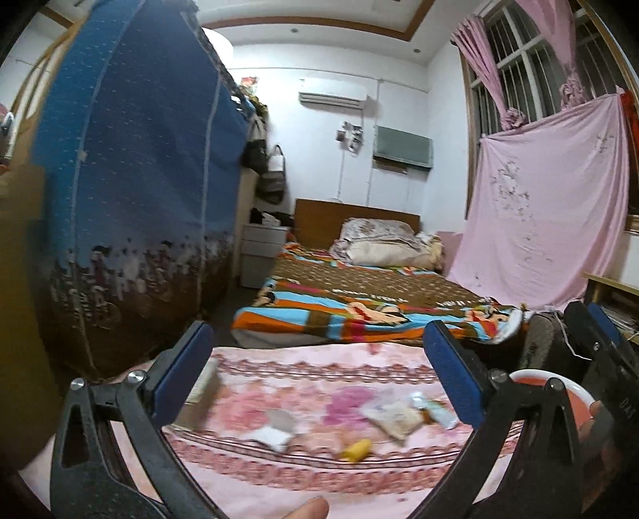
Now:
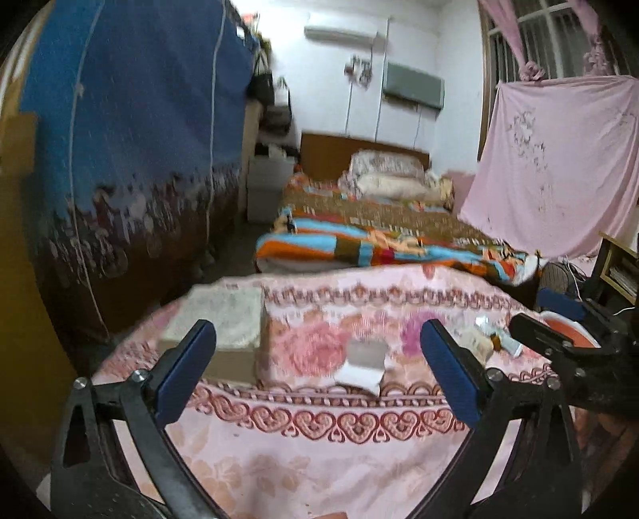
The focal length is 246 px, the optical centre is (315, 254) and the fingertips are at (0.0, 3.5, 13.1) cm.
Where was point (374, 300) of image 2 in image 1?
[312, 375]
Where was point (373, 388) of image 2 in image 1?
[277, 447]
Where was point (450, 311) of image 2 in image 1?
[382, 386]
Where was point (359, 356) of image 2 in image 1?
[274, 421]
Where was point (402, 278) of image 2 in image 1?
[344, 355]
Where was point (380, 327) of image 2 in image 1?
[308, 399]
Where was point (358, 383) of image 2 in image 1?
[267, 442]
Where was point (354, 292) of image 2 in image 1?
[297, 367]
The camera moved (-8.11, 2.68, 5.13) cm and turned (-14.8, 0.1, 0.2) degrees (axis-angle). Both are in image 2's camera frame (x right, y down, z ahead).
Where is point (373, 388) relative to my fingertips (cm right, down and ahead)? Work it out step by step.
In image 1: (277, 447)
Lens distortion: too large to triangulate
Depth by eye ≈ 16.7 cm
Right of the camera ≈ 4.5 cm
Down from the camera ≈ 10.4 cm
From the fingertips = (right, down, depth) − fingertips = (4.5, 10.4, 16.7) − (0.0, 3.5, 13.1) = (4.5, 6.9, 3.6) cm
Between the fingers? no
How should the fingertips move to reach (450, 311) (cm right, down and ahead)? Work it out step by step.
In image 1: (382, 386)
Lens distortion: too large to triangulate
Depth by eye ≈ 27.8 cm
Right of the camera ≈ 17.5 cm
Down from the camera ≈ 7.3 cm
From the fingertips = (right, down, depth) − fingertips = (17.5, 7.3, 27.8) − (0.0, 3.5, 13.1) = (17.5, 3.8, 14.7) cm
Between the fingers? no
